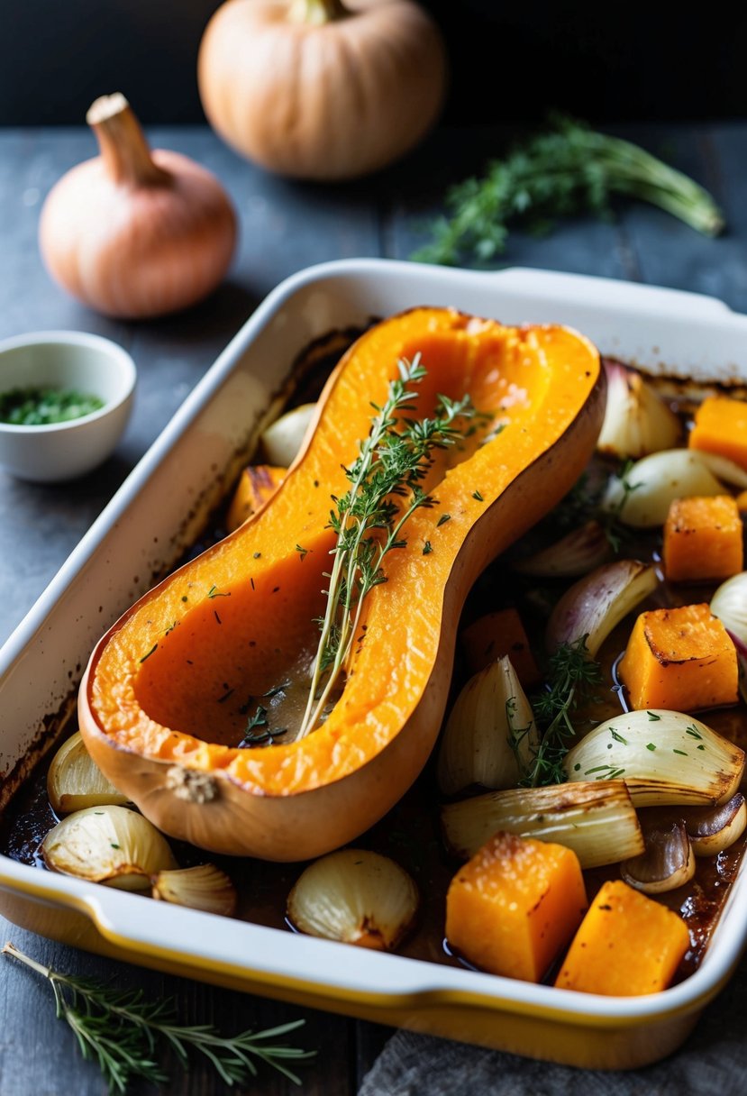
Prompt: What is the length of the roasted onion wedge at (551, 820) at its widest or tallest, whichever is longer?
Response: 5.9 cm

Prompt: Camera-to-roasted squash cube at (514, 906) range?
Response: 52.9 cm

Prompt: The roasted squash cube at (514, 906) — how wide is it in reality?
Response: 3.7 cm

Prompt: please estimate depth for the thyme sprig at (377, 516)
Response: 60.5 cm

